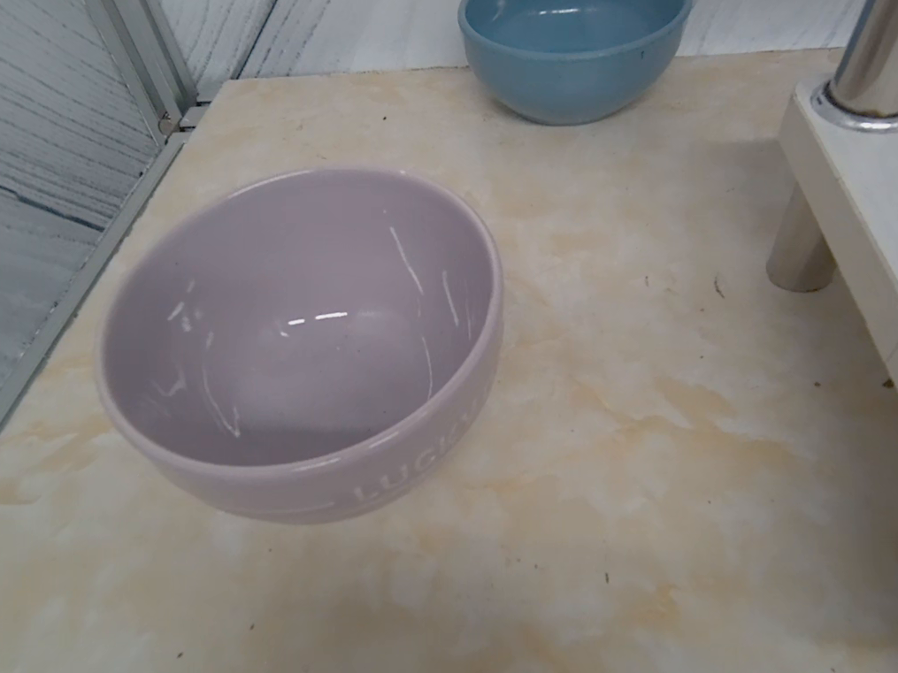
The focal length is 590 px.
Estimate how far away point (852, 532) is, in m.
0.17
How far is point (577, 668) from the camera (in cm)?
16.0
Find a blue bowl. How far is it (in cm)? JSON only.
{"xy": [571, 23], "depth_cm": 34.5}
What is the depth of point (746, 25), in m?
0.35
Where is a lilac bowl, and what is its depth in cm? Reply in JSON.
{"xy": [306, 322], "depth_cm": 21.2}
